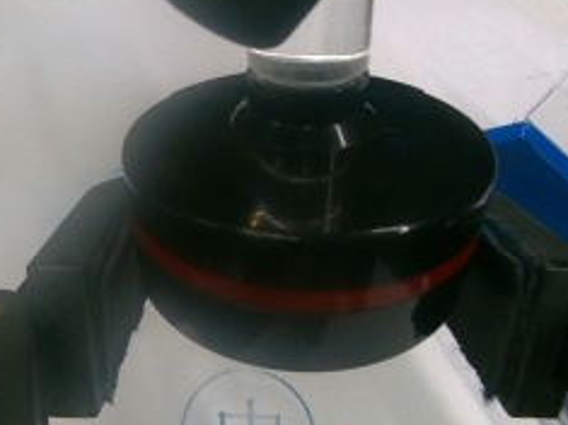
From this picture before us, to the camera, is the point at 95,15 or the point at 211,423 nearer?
the point at 211,423

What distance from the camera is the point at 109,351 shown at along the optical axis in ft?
0.240

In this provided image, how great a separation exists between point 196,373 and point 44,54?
18.0 centimetres

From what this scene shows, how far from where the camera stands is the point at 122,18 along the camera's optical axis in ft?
0.925

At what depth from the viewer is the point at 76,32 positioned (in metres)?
0.265

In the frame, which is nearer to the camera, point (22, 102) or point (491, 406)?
point (491, 406)

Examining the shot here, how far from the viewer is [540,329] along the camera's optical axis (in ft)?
0.246

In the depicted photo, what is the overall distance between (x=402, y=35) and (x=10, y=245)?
0.836ft

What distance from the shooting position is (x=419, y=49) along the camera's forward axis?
318 millimetres

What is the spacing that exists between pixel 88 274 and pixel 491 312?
0.059m

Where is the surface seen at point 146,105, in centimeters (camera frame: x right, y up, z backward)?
(-6.4, 5.0, -23.8)

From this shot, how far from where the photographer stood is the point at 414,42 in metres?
0.322

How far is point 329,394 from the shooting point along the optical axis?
0.543 feet

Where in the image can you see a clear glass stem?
(327, 22)

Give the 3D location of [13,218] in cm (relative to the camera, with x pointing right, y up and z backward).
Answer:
(-9.8, -0.2, -18.4)

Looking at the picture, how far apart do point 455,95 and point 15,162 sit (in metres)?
0.224

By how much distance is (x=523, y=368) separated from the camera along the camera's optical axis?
0.255 ft

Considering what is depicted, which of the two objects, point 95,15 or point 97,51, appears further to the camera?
point 95,15
